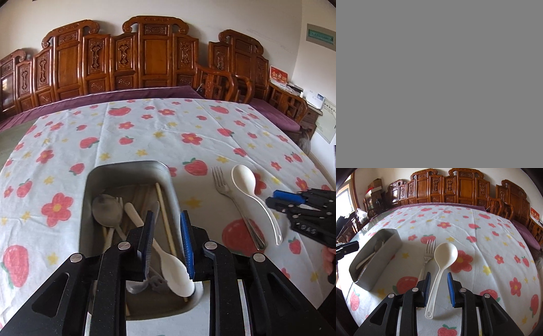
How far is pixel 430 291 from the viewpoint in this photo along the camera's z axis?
148 millimetres

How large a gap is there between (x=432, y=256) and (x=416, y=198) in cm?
139.4

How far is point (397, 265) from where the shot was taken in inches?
7.63

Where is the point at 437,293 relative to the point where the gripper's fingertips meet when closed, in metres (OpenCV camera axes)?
(-0.004, 0.039, 0.015)

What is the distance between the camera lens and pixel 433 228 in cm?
29.8

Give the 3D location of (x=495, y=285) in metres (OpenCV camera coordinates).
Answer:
(0.128, 0.070, 0.138)

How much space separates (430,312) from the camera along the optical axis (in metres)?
0.11

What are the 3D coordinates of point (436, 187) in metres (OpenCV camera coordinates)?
(-0.037, -1.044, 0.905)

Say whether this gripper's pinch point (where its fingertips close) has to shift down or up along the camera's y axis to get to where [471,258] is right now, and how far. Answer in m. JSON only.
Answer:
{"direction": "up", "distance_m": 0.028}

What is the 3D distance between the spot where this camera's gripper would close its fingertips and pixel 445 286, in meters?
0.04

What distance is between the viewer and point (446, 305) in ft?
0.42

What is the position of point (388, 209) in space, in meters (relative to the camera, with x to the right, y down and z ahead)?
(-1.094, -0.993, 1.262)

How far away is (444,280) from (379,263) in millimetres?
172

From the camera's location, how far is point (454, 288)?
0.272 ft

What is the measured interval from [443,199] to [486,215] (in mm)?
868

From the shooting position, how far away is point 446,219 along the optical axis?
13.66 inches

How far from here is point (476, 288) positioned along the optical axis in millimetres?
142

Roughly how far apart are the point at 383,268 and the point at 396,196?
1.77 meters

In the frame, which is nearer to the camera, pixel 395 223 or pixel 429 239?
pixel 429 239

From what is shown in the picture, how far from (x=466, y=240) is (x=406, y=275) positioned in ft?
0.65

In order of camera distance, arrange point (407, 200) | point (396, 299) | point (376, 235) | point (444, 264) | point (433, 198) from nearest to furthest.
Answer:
point (396, 299) < point (444, 264) < point (376, 235) < point (433, 198) < point (407, 200)

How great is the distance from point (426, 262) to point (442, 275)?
0.171ft

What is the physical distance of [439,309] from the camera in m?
0.12

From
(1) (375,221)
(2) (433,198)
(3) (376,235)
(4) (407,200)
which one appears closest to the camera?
(3) (376,235)

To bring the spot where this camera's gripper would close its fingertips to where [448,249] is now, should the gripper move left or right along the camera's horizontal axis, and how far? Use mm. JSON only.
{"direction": "right", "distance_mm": 21}

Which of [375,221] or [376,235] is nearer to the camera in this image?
[376,235]

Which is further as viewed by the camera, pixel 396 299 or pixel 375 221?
pixel 375 221
